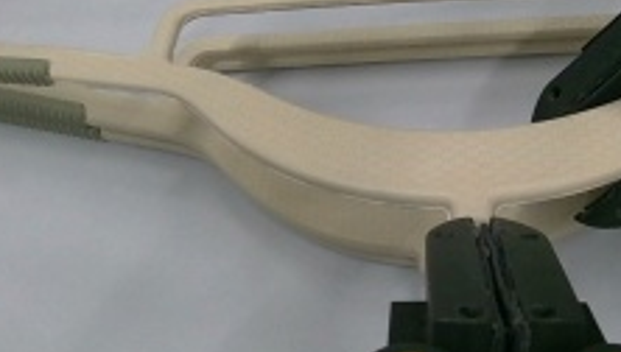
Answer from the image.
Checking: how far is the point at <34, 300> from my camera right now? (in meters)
0.178m.
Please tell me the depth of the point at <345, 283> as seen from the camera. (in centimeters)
15.9cm.
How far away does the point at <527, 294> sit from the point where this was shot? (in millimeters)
73mm.
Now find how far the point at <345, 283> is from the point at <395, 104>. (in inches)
2.2in.
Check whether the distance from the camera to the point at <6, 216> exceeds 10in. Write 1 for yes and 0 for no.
0
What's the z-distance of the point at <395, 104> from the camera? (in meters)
0.180m.
